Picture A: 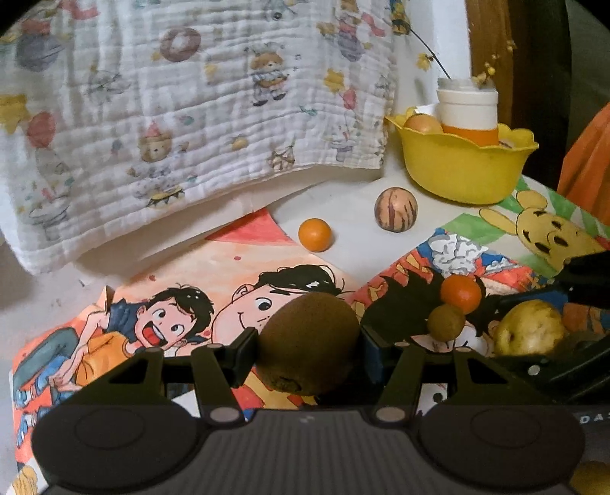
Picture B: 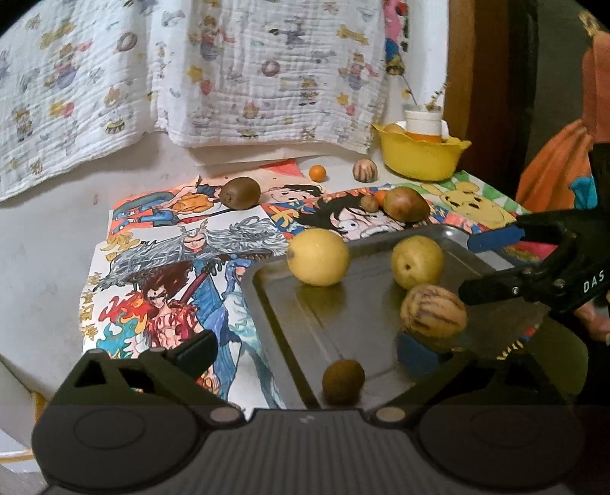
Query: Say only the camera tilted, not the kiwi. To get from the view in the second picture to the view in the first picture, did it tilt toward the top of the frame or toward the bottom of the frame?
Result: Toward the top of the frame.
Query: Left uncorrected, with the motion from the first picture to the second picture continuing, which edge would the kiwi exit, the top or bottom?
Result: Top.
